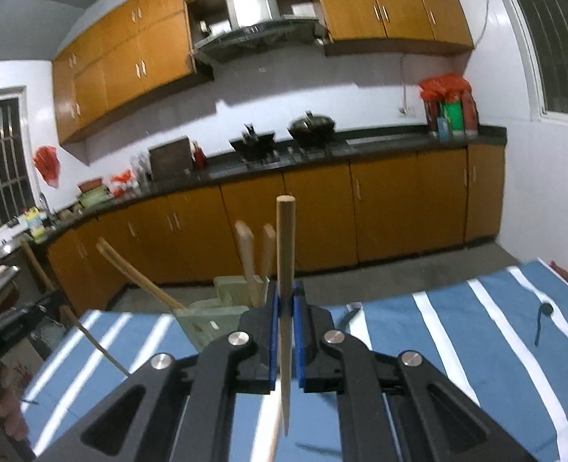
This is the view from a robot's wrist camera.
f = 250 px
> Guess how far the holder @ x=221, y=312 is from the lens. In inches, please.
Its depth is about 11.1 in.
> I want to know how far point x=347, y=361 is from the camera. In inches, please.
2.5 in, roughly.
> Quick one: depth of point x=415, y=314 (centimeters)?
About 38.8 cm from the camera.
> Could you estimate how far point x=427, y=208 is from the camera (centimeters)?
Somewhere near 138.7 cm.
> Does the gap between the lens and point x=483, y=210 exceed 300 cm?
no
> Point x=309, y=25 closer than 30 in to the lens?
no
